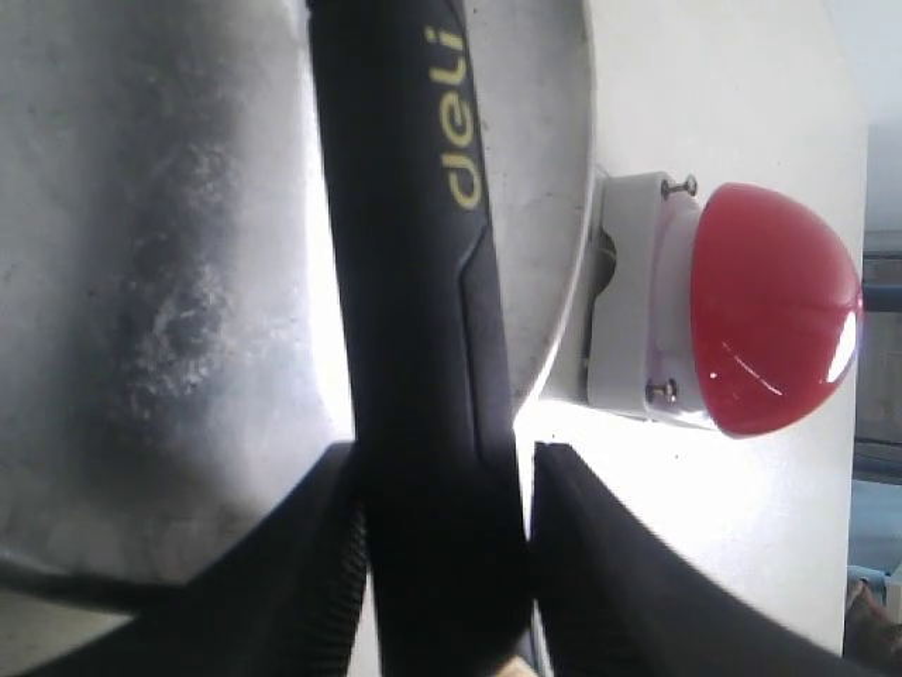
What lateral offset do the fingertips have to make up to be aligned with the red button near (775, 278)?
Close to 4.0 in right.
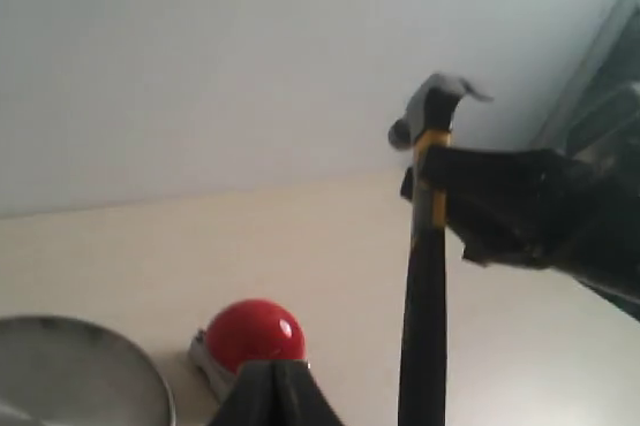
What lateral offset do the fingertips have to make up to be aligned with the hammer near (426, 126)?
Close to 3.7 in right.
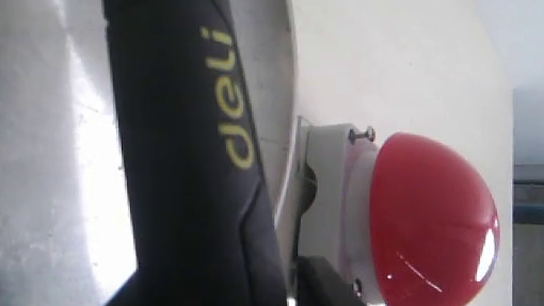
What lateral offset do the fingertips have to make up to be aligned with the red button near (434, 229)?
Close to 3.3 in right.
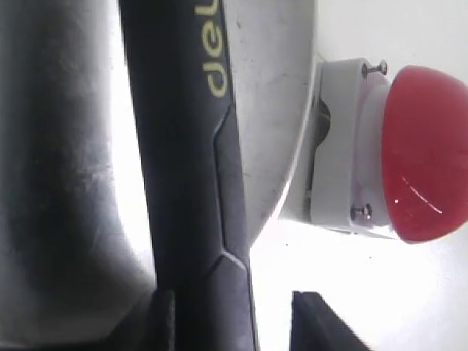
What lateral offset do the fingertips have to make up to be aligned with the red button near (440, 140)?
Close to 3.7 in right.
